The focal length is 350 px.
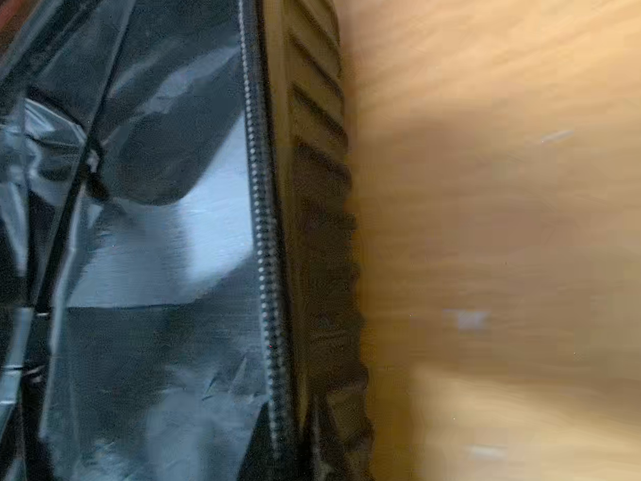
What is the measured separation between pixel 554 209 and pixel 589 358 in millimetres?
49

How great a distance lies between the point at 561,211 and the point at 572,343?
44 mm

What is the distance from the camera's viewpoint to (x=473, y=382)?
0.475 ft

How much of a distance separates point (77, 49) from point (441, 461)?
1.010ft

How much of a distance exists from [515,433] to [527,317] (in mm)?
38

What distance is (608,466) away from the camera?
12.5 centimetres

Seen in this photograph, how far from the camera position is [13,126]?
25.6 centimetres

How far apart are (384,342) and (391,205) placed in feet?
0.194

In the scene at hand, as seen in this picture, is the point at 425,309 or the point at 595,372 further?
the point at 425,309

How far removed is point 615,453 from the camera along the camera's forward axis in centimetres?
12.4

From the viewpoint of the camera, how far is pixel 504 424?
0.139m

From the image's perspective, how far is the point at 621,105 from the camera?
0.443 feet

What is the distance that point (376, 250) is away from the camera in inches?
6.75

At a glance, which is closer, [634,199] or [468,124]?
[634,199]

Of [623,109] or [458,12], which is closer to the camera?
[623,109]

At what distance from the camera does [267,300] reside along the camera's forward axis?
0.088 metres

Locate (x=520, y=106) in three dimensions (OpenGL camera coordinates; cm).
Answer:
(8.0, 5.1, -15.0)

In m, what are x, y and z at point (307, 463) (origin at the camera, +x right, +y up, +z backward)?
(-0.004, -0.047, -0.080)

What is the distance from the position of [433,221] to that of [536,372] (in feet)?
0.207

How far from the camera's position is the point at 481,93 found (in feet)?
0.519

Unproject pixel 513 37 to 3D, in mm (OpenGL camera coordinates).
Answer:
(81, 81, -155)
